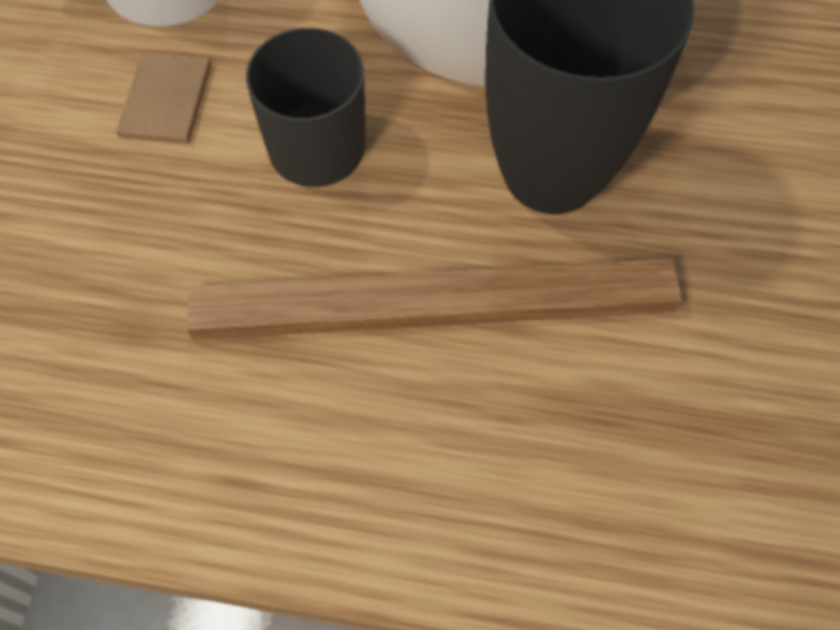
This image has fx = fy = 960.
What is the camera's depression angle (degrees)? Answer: 66
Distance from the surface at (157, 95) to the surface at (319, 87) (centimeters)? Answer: 9
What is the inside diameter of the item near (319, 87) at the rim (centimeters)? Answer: 5
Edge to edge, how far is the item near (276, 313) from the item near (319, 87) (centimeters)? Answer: 6
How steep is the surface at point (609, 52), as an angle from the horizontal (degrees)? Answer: 84
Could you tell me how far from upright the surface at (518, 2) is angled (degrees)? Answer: 2
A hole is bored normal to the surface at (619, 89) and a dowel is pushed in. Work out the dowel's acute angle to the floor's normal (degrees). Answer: 90
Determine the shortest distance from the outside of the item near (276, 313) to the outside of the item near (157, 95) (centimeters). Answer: 9
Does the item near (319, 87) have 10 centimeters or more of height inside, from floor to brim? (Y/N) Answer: N.
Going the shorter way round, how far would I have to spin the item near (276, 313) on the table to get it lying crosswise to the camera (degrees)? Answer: 4
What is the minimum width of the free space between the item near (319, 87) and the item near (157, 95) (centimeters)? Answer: 4
